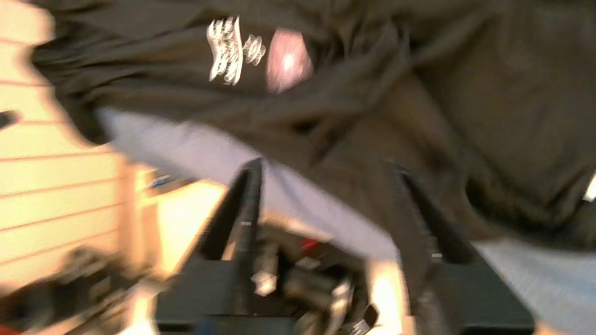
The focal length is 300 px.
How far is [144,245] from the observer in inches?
58.66

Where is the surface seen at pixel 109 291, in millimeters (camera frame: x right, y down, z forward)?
(-373, 237, 586)

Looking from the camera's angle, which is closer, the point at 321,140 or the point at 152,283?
the point at 321,140

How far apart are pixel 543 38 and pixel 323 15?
5.73 inches

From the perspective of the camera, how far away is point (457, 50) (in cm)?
20.1

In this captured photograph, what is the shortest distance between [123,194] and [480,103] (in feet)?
5.003

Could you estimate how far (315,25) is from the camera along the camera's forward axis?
0.800ft

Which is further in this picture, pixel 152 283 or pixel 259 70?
pixel 152 283

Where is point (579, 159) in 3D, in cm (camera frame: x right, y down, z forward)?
(16.5, -0.7, 17.9)

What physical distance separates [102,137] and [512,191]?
511 mm

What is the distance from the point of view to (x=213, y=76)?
31.1 centimetres

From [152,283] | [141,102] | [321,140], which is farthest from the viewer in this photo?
[152,283]

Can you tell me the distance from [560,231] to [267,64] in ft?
0.834

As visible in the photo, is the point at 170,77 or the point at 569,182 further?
the point at 170,77

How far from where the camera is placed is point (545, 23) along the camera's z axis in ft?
0.596

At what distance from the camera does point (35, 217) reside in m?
1.085

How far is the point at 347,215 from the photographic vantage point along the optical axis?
28.2 cm

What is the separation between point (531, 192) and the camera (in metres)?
0.198

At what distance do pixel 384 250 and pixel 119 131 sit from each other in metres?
0.391

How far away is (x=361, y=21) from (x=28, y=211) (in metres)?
1.339

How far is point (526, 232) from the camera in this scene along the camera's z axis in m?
0.203

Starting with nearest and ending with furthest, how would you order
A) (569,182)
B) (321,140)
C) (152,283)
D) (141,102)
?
1. (569,182)
2. (321,140)
3. (141,102)
4. (152,283)

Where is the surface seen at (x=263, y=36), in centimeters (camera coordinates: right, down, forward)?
(-3.4, -12.2, 27.6)
